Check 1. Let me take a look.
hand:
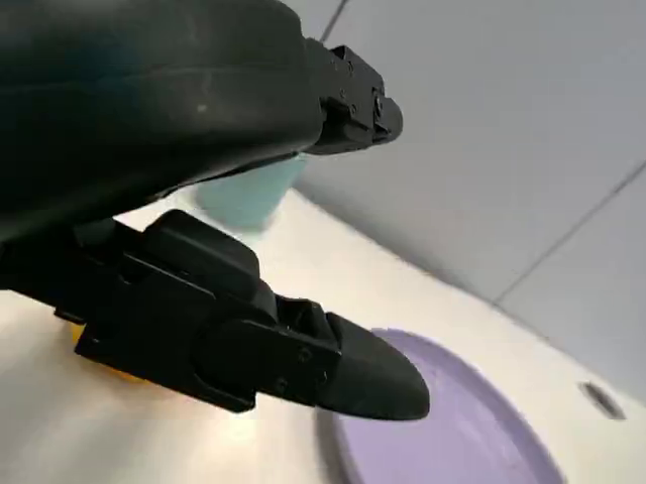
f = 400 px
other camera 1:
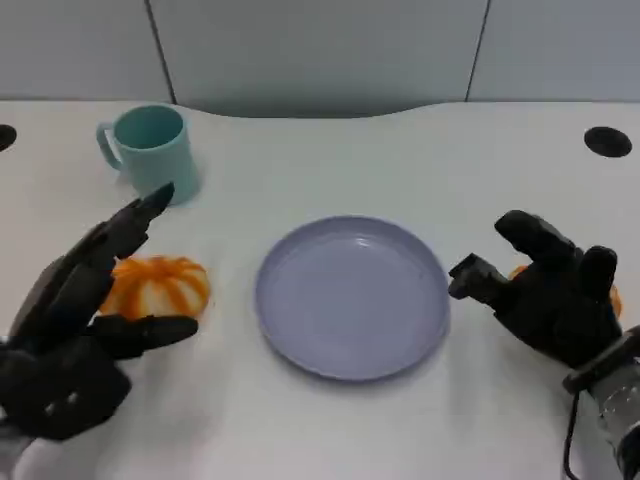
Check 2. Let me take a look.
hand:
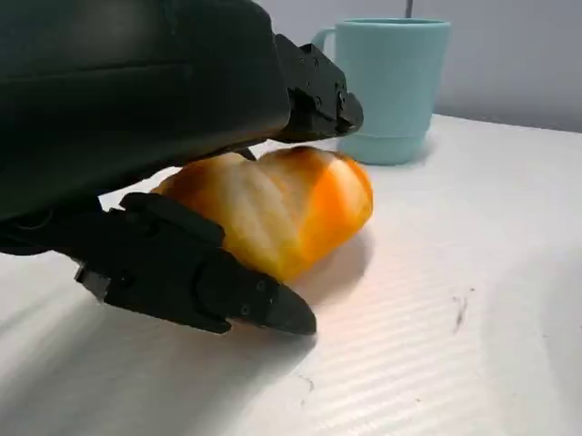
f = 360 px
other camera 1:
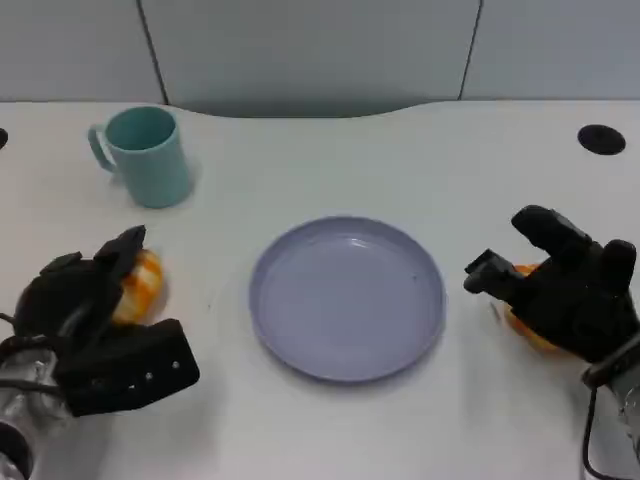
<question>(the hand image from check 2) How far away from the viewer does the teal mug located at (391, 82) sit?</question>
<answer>0.243 m</answer>
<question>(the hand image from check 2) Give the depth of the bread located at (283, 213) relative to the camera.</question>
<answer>0.124 m</answer>
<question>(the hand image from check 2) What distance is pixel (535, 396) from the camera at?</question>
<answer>0.117 m</answer>
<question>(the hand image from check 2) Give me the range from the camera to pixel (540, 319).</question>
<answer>0.144 m</answer>
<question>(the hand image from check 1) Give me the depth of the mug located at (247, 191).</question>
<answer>0.349 m</answer>
